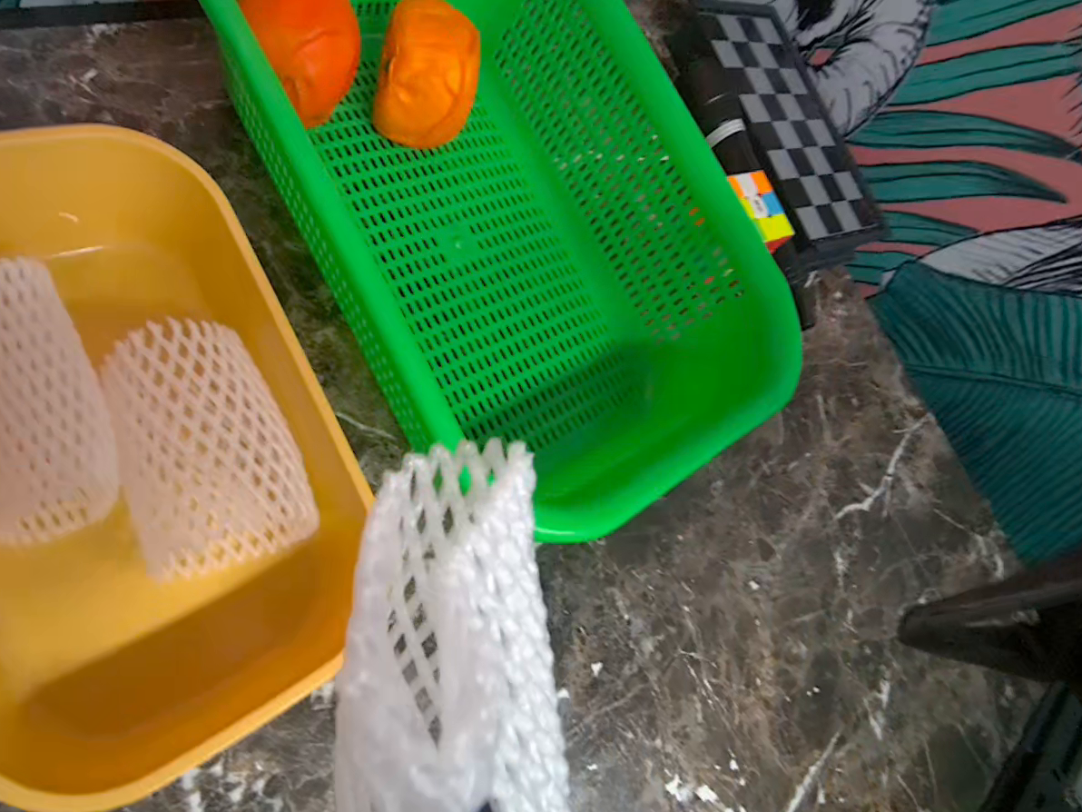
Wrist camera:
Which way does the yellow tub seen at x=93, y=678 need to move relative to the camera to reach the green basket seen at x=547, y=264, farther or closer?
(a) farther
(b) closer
a
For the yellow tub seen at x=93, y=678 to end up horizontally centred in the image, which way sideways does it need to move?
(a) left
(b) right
b
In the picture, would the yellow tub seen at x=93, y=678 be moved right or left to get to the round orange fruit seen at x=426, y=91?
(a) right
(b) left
a
